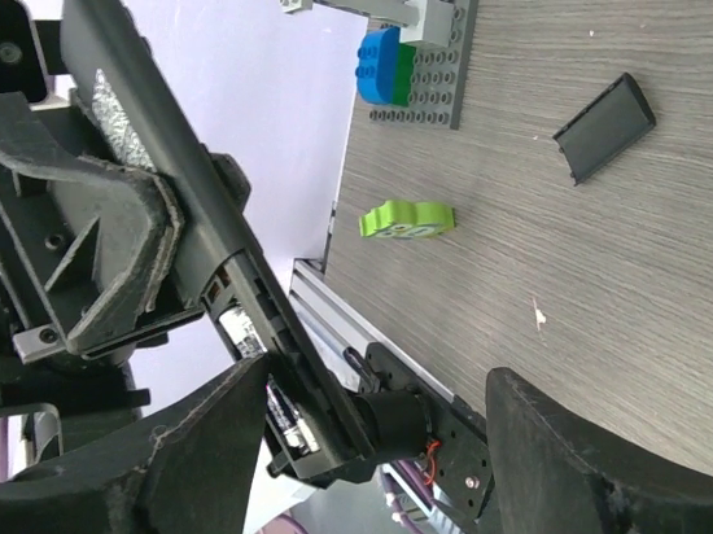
**So how long's the black rectangular battery cover located at (617, 119)? Report lengths in centimeters. A rough figure will do.**
At full length, the black rectangular battery cover located at (617, 119) measures close to 6 cm.

